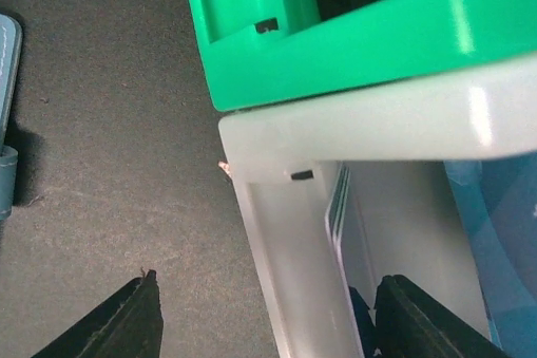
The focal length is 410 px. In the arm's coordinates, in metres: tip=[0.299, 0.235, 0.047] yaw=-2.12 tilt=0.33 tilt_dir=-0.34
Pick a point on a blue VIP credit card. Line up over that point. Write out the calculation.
Blue VIP credit card: pixel (529, 207)
Where the gripper would land: (268, 297)
Error right in the image ≈ 0.067 m
Error up in the image ≈ 0.017 m
Image right, in the arm's axes = (cos(yaw), sin(yaw)) = (cos(-2.12), sin(-2.12)) = (-0.522, -0.853)
Image up, in the arm's axes = (-sin(yaw), cos(yaw)) = (0.853, -0.522)
Move = error right × image right + error up × image up = 0.067 × (-0.522, -0.853) + 0.017 × (0.853, -0.522) = (-0.020, -0.066) m
Target = tip + move = (0.299, 0.235) + (-0.020, -0.066) = (0.279, 0.169) m
Distance to move = √((-0.020)² + (-0.066)²) = 0.069 m
Lined up to begin with (within 0.02 m)? 0.069 ≥ 0.02, so no
